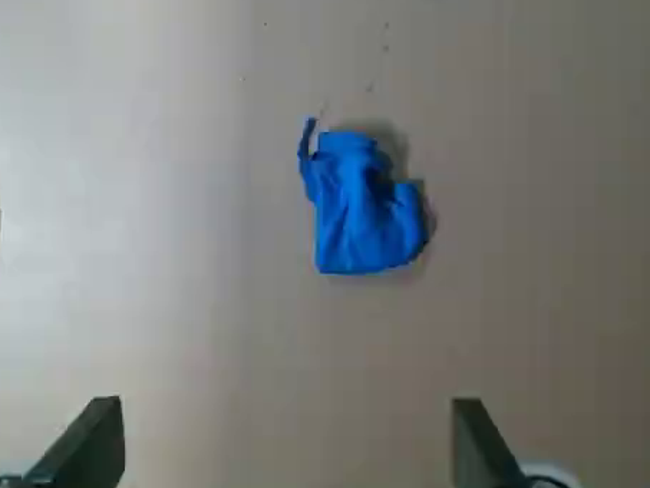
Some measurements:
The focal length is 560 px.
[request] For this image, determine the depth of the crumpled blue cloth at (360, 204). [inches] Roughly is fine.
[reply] 21 in
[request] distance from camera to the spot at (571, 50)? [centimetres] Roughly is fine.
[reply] 53 cm
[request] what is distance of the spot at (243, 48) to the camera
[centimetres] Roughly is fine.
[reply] 54 cm
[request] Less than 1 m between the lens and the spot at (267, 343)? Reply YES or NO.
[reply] YES
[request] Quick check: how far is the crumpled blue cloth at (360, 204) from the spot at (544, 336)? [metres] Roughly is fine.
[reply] 0.25 m
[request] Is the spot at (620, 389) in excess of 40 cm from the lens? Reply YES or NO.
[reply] YES
